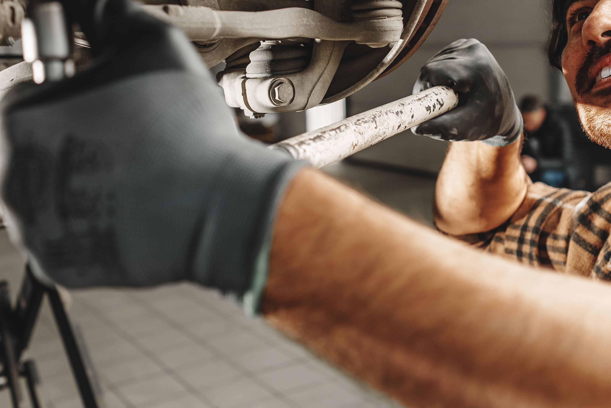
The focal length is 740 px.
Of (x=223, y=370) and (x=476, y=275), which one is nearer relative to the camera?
(x=476, y=275)

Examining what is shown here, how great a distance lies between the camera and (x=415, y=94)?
1.09 metres

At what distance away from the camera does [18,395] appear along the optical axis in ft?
6.24

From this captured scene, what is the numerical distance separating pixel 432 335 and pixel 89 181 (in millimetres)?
275

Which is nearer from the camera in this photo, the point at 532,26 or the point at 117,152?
the point at 117,152

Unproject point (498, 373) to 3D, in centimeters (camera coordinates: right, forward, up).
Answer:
(14, 54, -12)

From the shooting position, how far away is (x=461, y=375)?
1.79 feet

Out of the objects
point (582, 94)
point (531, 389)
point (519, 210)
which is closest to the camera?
point (531, 389)

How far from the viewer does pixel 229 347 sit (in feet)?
12.6

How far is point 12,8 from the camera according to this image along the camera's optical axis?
0.91 metres

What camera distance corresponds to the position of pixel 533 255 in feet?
5.00

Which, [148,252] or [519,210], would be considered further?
[519,210]

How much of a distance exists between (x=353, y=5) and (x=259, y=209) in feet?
1.76

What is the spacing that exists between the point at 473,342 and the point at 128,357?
347cm

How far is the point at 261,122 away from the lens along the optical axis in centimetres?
835

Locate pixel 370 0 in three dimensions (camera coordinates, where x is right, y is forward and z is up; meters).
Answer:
(0.09, 0.99, 0.28)

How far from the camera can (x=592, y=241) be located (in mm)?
1412

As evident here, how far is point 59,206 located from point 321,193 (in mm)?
194

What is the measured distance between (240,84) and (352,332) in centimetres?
63

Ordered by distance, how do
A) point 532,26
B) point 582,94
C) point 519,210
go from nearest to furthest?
point 582,94, point 519,210, point 532,26

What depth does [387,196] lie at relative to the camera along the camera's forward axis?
7.06 m

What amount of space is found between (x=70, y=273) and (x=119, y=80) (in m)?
0.15

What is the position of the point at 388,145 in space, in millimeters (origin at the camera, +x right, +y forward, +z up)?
(971, 8478, 685)
